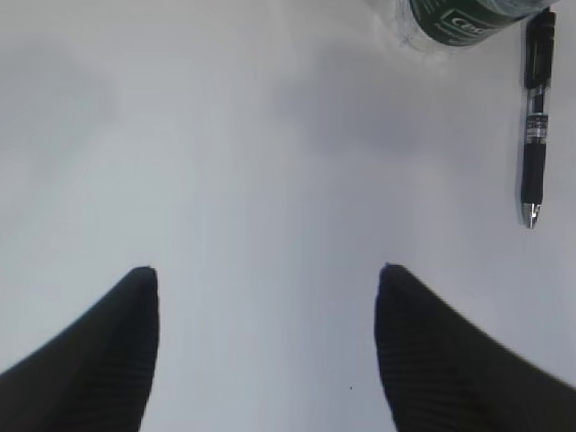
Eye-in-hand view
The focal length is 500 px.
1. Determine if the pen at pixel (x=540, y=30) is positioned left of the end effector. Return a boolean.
false
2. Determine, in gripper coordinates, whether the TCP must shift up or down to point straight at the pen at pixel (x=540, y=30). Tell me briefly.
It's up in the gripper's frame.
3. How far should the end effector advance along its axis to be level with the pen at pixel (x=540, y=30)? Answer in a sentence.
The fingertips would draw even with the pen at pixel (x=540, y=30) after a forward move of 0.235 m.
